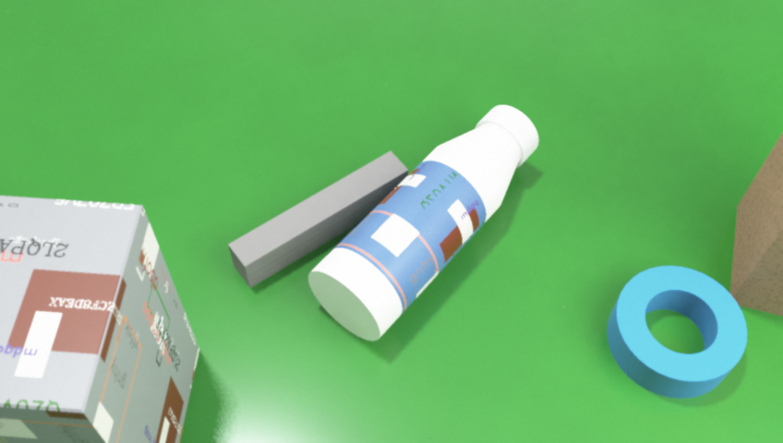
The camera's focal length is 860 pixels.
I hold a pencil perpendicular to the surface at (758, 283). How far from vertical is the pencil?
~90°
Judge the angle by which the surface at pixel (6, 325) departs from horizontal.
~0°
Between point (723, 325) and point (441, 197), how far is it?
~13.6 cm
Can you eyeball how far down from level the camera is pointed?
~56°
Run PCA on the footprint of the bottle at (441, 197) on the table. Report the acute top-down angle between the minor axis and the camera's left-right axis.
~38°
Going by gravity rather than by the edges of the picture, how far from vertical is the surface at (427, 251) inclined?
~41°
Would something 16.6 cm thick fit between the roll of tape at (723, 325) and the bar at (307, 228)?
No
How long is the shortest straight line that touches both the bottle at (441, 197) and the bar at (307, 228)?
~0.4 cm
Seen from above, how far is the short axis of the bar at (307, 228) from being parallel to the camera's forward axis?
~37°
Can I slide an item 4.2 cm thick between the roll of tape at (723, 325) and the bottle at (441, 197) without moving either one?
Yes
